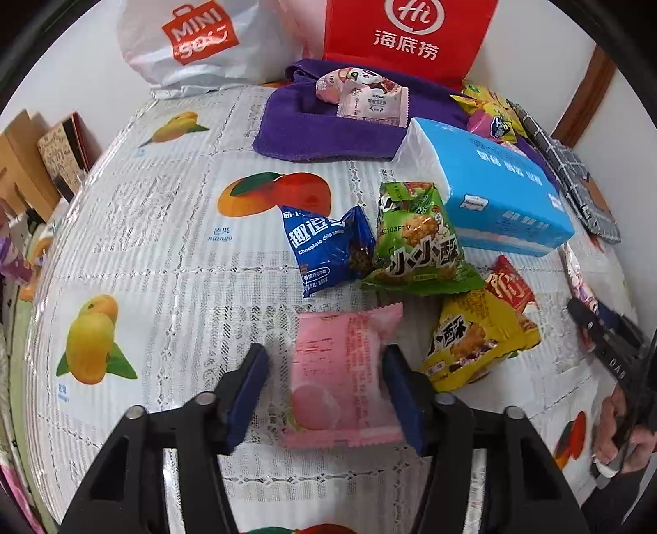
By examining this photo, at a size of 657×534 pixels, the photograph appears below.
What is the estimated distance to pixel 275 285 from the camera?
144 millimetres

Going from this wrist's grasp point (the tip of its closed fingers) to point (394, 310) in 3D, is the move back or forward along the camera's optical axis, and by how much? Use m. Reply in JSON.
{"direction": "back", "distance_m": 0.020}

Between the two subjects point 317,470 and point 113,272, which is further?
point 113,272

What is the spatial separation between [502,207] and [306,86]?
0.677 ft

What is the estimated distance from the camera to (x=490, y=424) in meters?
0.062

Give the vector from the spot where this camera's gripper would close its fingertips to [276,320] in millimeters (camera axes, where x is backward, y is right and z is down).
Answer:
(-5, -25, -16)

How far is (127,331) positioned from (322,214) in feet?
0.499

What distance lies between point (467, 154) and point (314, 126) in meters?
0.116

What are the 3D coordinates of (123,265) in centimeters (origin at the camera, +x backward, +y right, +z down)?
(-13.8, -14.3, -1.4)

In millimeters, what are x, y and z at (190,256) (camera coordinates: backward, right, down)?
(-146, -86, -19)

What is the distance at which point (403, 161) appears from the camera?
17.8 centimetres

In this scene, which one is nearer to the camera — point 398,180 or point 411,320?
point 411,320

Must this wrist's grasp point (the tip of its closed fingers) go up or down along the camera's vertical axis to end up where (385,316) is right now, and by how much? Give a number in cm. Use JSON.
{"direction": "up", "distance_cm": 2.1}

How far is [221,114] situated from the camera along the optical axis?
0.224 metres

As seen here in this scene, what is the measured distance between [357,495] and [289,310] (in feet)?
0.362

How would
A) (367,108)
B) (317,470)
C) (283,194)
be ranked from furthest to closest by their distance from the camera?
(367,108), (283,194), (317,470)

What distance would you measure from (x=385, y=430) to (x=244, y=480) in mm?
76

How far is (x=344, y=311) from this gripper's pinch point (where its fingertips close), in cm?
2.6

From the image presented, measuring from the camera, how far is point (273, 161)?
190 mm

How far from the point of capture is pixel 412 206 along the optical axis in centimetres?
11.7

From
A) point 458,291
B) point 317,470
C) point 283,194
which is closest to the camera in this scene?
point 317,470

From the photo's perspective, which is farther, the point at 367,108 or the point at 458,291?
the point at 367,108

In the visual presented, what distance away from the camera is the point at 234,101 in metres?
0.239

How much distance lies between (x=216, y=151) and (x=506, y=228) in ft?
0.813

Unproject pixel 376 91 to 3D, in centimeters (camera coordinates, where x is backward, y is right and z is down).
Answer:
(-19.7, 5.4, -19.7)

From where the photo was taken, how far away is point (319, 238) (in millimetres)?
129

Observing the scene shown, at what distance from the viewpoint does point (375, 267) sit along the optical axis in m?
0.137
